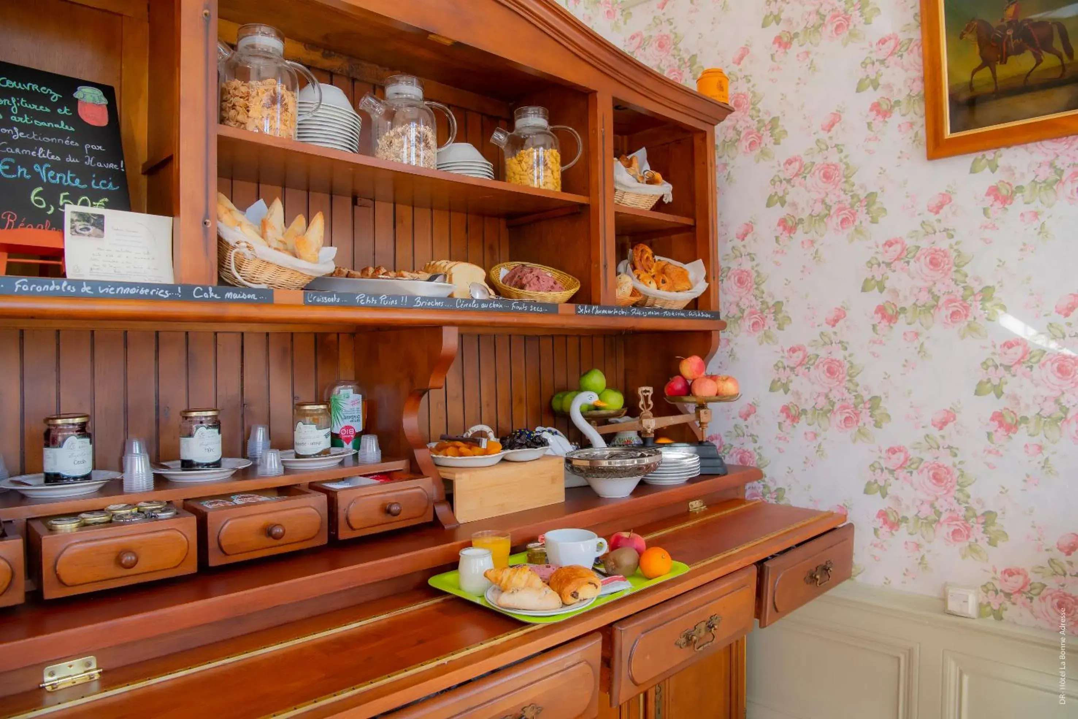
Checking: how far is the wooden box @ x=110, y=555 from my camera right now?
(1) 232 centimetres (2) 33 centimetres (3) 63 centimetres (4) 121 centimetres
(4)
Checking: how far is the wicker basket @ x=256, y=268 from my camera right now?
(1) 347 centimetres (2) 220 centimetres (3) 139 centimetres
(3)
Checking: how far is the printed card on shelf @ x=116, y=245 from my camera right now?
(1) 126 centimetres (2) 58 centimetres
(1)
